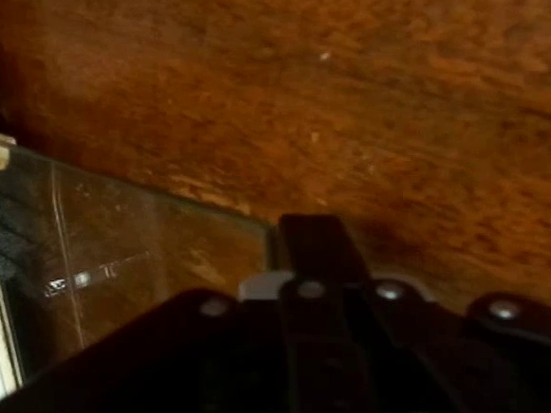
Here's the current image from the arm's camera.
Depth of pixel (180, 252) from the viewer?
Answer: 22.3 cm
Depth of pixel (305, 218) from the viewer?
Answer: 16.6 cm
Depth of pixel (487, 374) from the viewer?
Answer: 10.1 cm
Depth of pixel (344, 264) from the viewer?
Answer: 14.3 cm
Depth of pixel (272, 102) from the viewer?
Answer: 18.1 cm
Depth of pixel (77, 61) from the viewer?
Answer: 22.9 cm
